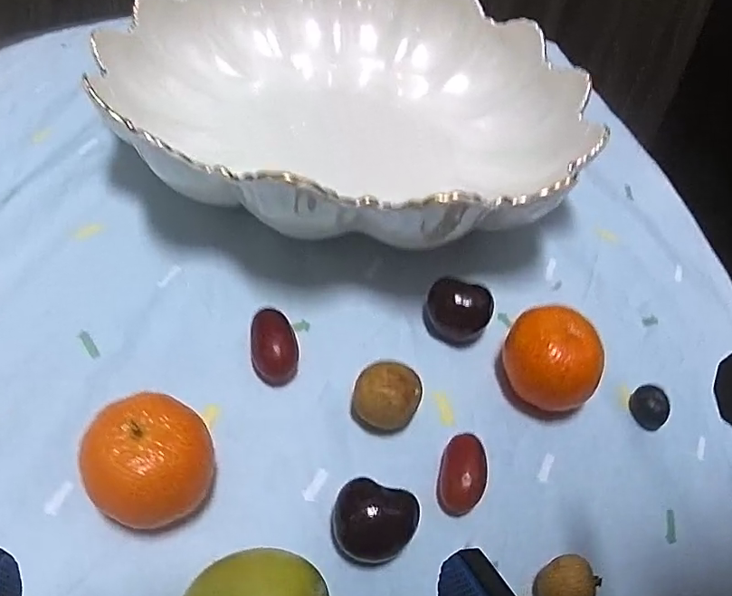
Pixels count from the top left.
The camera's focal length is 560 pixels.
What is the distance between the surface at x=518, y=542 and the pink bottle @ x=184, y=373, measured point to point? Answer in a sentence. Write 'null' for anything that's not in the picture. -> null
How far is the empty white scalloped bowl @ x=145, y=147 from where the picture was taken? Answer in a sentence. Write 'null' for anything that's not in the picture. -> Its depth is about 21.0 cm.
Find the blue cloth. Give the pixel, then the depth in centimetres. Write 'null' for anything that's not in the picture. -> x=20, y=292, 22.7 cm
